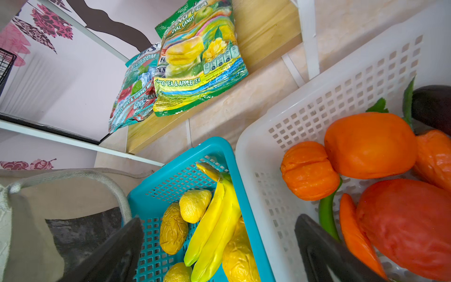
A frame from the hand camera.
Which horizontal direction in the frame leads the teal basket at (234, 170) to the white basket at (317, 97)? right
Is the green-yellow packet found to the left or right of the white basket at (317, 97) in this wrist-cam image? left
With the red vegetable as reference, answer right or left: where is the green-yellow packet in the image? left
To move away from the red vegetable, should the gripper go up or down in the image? up
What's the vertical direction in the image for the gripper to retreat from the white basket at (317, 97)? down
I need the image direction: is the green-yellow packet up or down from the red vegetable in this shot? up
